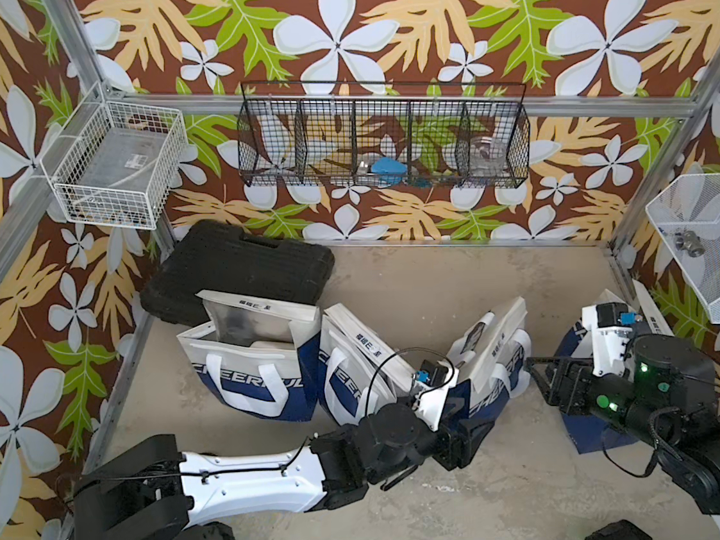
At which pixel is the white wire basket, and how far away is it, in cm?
(114, 163), 86.4 cm
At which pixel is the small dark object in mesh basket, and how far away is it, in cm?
(688, 240), 86.4 cm
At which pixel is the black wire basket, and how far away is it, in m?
(327, 135), 0.996 m
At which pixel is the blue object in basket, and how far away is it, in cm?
(388, 169), 96.1 cm
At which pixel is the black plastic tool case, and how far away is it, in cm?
(211, 258), 112.2 cm
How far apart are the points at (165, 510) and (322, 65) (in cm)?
79.9
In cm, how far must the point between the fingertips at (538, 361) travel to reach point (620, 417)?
14.6
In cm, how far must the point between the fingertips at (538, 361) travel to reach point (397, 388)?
20.9
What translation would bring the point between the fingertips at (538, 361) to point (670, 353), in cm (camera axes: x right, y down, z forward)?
6.5, -3.8, -19.9
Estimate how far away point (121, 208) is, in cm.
79.5
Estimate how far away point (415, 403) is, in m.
0.66
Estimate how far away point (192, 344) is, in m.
0.74
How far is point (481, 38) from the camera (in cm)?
86.3
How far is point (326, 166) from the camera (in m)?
1.11
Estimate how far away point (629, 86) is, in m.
0.94
